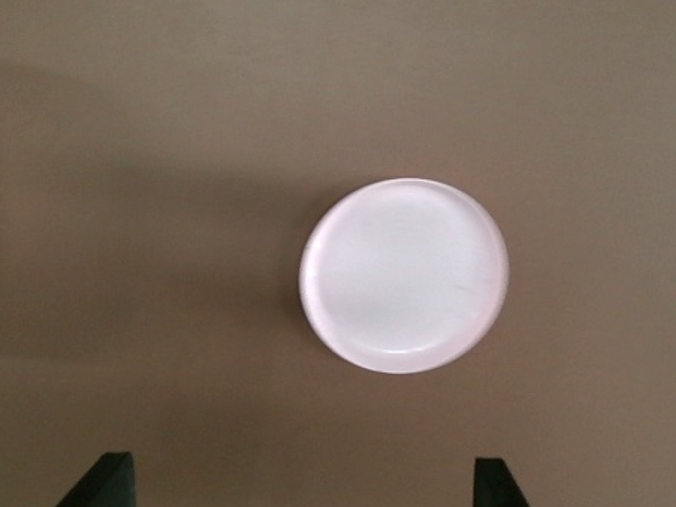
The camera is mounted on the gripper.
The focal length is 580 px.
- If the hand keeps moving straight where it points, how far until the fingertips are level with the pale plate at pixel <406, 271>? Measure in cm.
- ~37.9 centimeters
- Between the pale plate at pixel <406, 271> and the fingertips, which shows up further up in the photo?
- the pale plate at pixel <406, 271>
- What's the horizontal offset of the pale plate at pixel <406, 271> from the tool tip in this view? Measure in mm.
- 68 millimeters to the right
